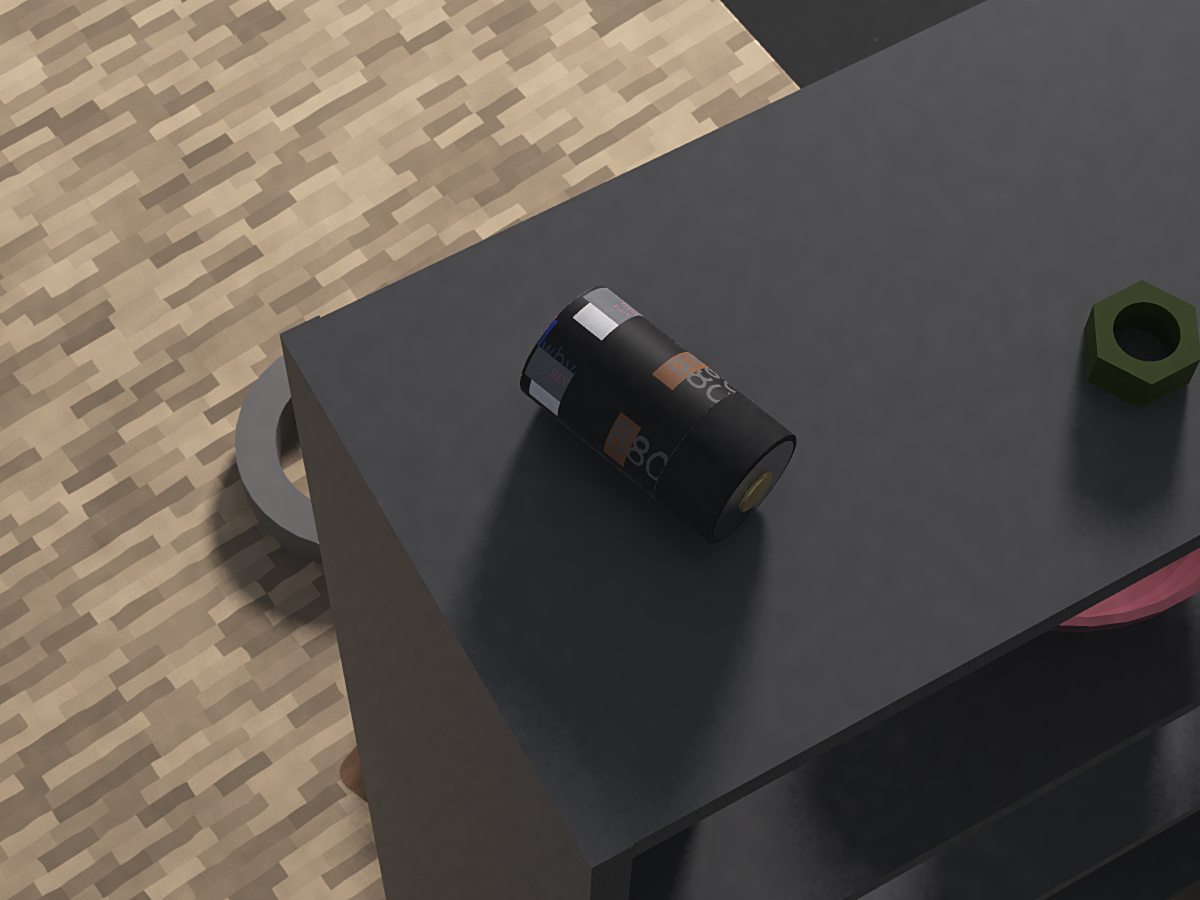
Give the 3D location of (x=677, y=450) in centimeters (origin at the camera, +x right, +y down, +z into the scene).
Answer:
(1.8, 0.0, 61.2)

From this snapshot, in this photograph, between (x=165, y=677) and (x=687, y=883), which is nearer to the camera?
(x=687, y=883)

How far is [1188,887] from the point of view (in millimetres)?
1154

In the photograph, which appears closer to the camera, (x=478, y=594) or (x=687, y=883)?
(x=478, y=594)

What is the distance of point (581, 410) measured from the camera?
0.623 meters

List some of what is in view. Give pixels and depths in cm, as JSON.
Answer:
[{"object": "nut", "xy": [1151, 318], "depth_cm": 65.7}]

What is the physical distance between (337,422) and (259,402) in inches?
23.32

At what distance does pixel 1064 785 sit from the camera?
98.2 cm

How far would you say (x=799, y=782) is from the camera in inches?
31.28

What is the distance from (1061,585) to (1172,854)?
56.2cm

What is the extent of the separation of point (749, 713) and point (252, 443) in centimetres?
64.1

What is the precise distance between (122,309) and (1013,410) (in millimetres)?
714

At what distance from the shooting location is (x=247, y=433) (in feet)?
4.014

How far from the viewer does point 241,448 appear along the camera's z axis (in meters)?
1.220

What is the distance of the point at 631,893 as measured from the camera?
0.778m

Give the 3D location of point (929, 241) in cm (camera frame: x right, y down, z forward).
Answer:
(8.5, -5.4, 67.4)

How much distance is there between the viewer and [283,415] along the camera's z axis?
1.234 metres

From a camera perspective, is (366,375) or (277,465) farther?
(277,465)
